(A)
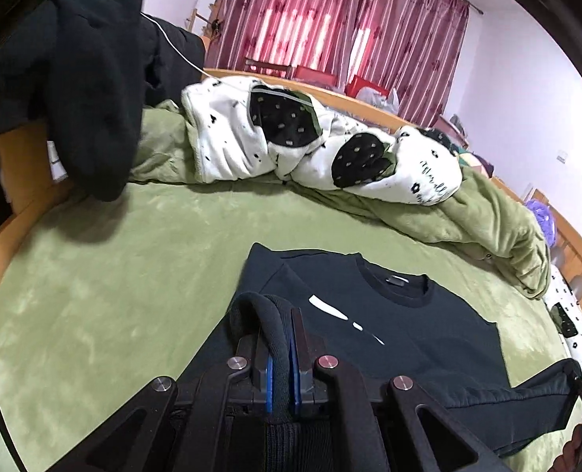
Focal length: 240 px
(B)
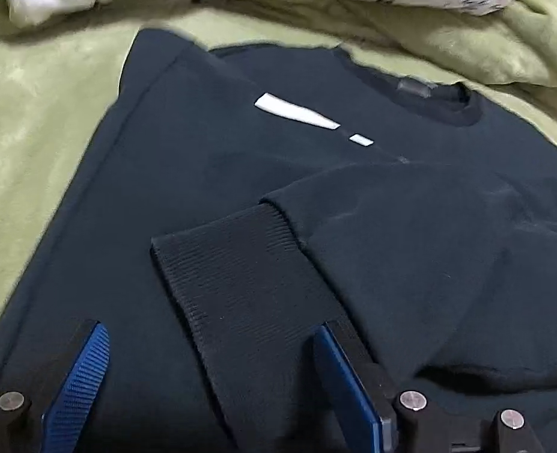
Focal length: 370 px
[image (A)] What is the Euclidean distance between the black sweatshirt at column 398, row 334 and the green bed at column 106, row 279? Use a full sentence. Measured point to point, the black sweatshirt at column 398, row 334 and the green bed at column 106, row 279 are 412 millimeters apart.
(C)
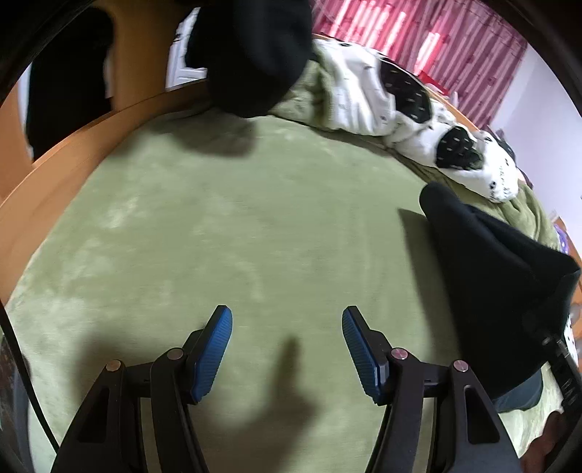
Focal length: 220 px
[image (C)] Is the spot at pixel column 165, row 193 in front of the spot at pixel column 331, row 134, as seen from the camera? yes
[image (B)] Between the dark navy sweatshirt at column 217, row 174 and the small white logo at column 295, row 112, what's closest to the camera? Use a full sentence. Between the dark navy sweatshirt at column 217, row 174 and the small white logo at column 295, row 112, the one closer to the camera is the dark navy sweatshirt.
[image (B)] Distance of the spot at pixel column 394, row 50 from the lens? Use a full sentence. Along the camera's viewing axis, the spot at pixel column 394, row 50 is 408 millimeters out.
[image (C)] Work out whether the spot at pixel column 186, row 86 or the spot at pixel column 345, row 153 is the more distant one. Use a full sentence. Between the spot at pixel column 186, row 86 and the spot at pixel column 345, row 153, the more distant from the lens is the spot at pixel column 345, row 153.
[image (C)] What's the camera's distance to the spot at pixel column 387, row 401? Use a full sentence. The distance from the camera to the spot at pixel column 387, row 401 comes out to 60 millimeters.
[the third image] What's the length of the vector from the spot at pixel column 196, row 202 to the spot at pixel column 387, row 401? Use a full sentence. The direct distance between the spot at pixel column 196, row 202 and the spot at pixel column 387, row 401 works out to 216 millimeters.
